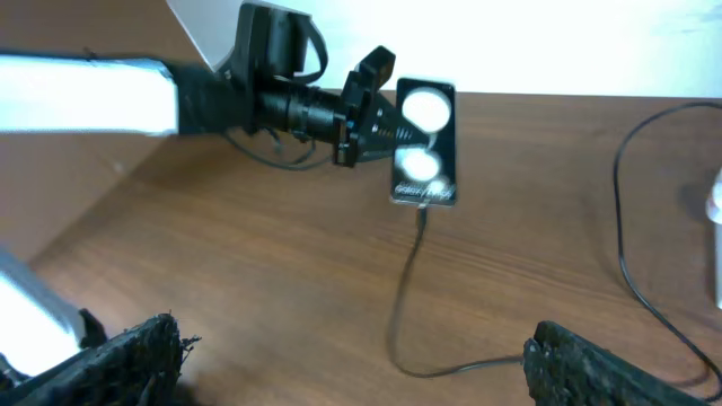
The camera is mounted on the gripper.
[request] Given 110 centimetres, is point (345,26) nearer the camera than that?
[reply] yes
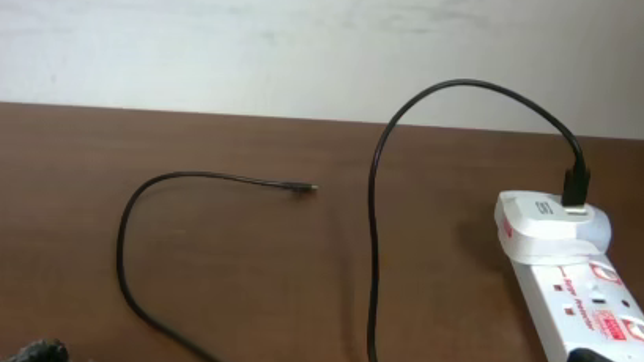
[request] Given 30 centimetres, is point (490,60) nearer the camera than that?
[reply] no
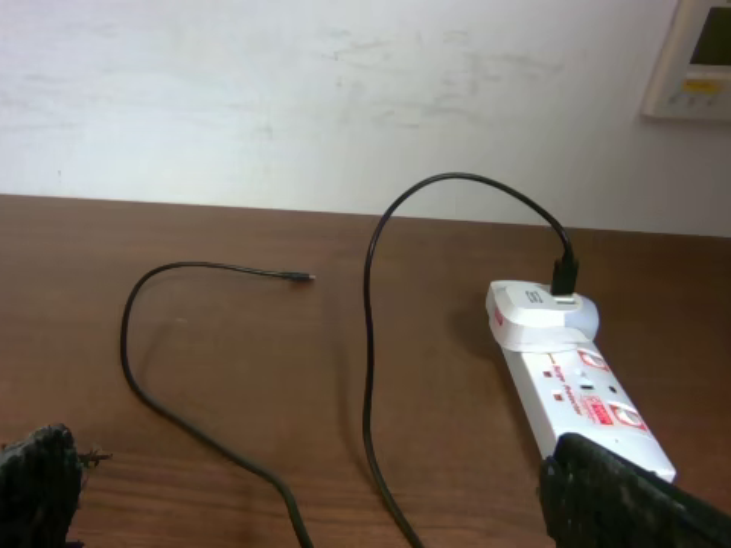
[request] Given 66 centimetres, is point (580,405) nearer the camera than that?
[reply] yes
